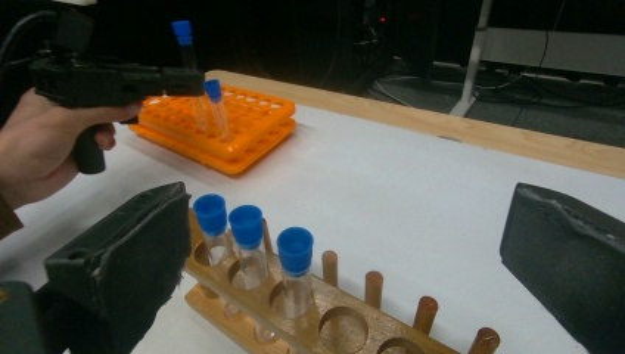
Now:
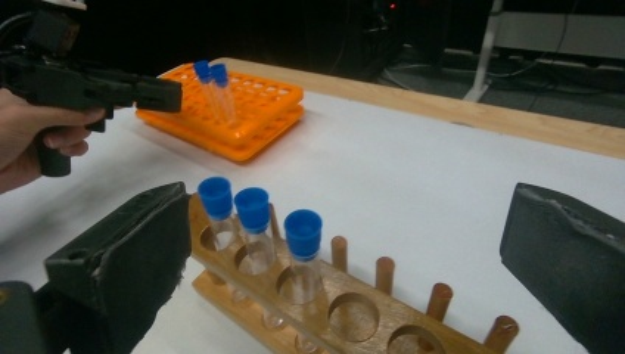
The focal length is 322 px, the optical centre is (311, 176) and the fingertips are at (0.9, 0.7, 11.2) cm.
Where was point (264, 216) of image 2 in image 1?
[257, 231]
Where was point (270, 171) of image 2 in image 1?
[263, 184]
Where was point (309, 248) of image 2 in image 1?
[301, 264]
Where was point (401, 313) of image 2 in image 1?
[389, 326]
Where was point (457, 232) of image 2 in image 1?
[445, 244]
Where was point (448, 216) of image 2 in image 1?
[436, 229]
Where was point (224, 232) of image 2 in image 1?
[218, 247]
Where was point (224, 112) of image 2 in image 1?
[218, 126]
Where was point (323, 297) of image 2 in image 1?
[314, 311]
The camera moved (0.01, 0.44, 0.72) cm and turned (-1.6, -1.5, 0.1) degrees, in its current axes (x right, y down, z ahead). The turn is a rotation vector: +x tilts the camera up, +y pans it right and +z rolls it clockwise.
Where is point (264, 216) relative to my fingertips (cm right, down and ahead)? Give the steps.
In image 1: (257, 231)
Lens distortion: small
With the camera's turn undone = (257, 231) rotated by (1.6, 1.5, -0.1) degrees = (266, 222)
Parallax in y = 222 - 216 = 6 px, too small to triangulate
Depth ~ 15.0 cm
Right of the camera = (x - centre x) * depth / focal length = (264 - 311) * 15.0 / 322 = -2.2 cm
Down from the camera = (y - centre y) * depth / focal length = (216 - 176) * 15.0 / 322 = 1.9 cm
From the fingertips = (right, down, depth) - fingertips = (-2.2, 1.9, 15.0) - (0.9, 0.7, 11.2) = (-3.1, 1.2, 3.8) cm
Would the fingertips close on that exact spot? no
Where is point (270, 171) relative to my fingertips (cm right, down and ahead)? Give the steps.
In image 1: (263, 184)
Lens distortion: small
With the camera's turn undone = (263, 184) rotated by (1.6, 1.5, -0.1) degrees = (272, 175)
Parallax in y = 175 - 171 = 4 px, too small to triangulate
Depth ~ 36.4 cm
Right of the camera = (x - centre x) * depth / focal length = (270 - 311) * 36.4 / 322 = -4.6 cm
Down from the camera = (y - centre y) * depth / focal length = (171 - 176) * 36.4 / 322 = -0.6 cm
From the fingertips = (right, down, depth) - fingertips = (-4.6, -0.6, 36.4) - (0.9, 0.7, 11.2) = (-5.5, -1.3, 25.2) cm
Would the fingertips close on that exact spot? no
